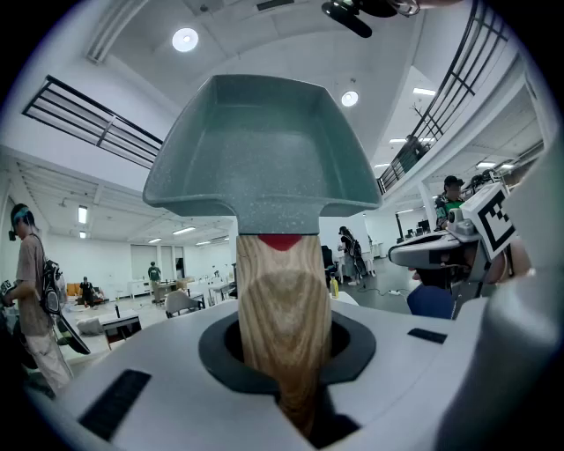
(1) How much further from the camera does the spot at <363, 231> appear to be than the spot at <358, 281>? Roughly is fine.
Solution: Roughly 0.9m.
(2) Tell me: the spot at <391, 277> or the spot at <372, 295>, which is nearer the camera?
Solution: The spot at <372, 295>.
(3) Range to the spot at <386, 145>? Roughly is fine.
Solution: Roughly 5.1m.
(4) Between the spot at <360, 121> and the spot at <348, 241>, what's closest to the camera?
Solution: The spot at <348, 241>.
(5) Let me check the distance from the spot at <391, 277> to the spot at <386, 145>. Roughly is fine.
Solution: Roughly 6.5m.
